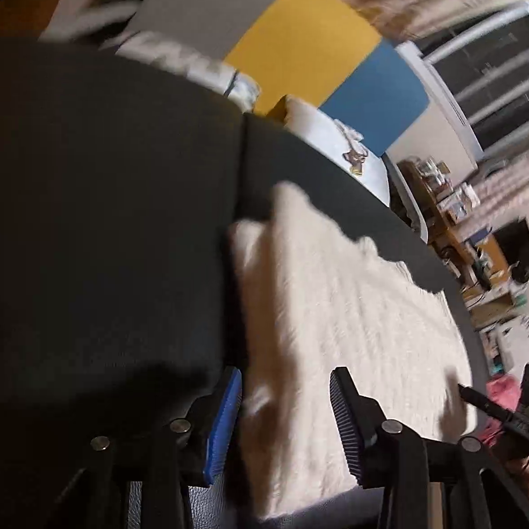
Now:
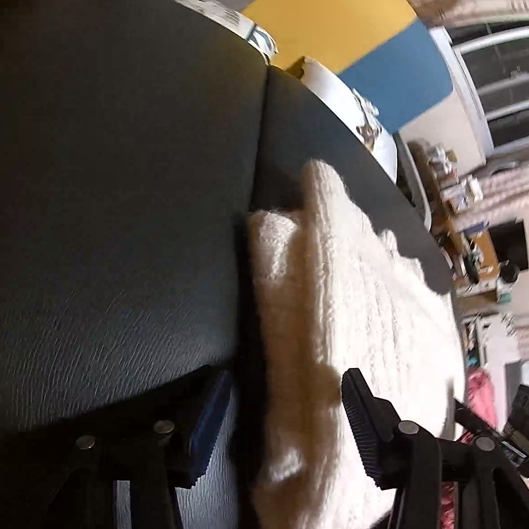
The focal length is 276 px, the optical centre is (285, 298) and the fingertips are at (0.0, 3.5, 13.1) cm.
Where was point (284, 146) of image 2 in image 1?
[263, 179]
